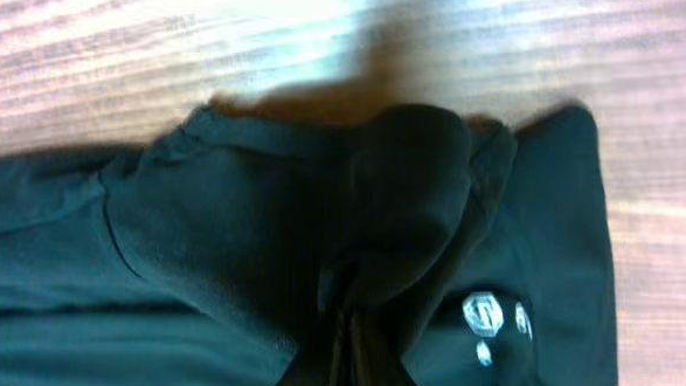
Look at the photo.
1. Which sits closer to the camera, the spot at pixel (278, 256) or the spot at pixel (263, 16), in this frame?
the spot at pixel (263, 16)
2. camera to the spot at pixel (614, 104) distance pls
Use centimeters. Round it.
about 17cm
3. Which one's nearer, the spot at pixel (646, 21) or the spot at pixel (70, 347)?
the spot at pixel (646, 21)
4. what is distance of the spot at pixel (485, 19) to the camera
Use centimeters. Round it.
about 16cm
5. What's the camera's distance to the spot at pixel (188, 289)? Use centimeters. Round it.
about 21cm
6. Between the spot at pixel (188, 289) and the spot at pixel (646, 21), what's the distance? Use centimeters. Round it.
about 25cm
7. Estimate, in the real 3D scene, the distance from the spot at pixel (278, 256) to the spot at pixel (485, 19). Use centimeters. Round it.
about 15cm
